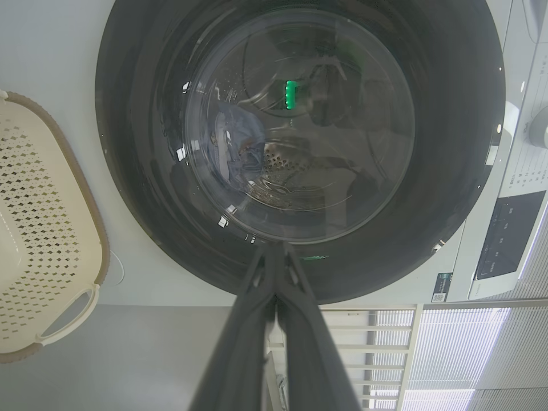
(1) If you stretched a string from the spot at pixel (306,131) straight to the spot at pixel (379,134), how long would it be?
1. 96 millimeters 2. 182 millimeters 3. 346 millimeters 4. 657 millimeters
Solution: 1
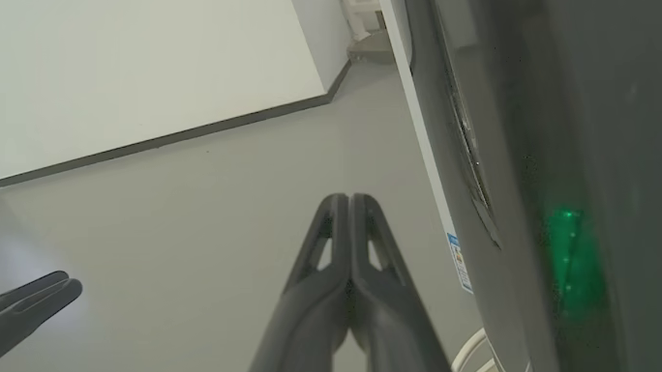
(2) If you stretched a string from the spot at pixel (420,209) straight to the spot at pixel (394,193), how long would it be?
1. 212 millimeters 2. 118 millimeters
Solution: 2
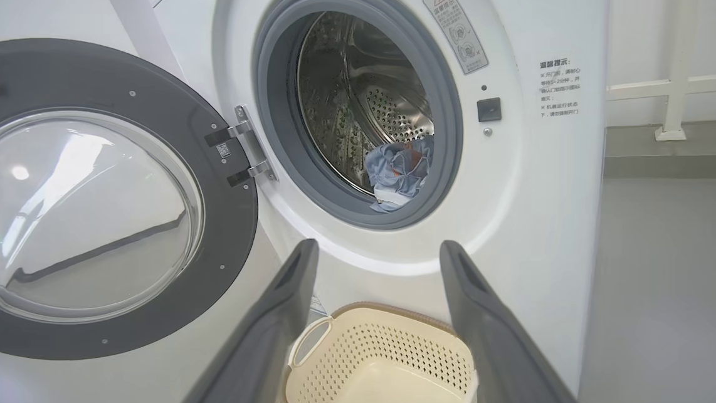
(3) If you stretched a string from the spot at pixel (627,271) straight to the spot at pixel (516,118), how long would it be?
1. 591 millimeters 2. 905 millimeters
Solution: 1
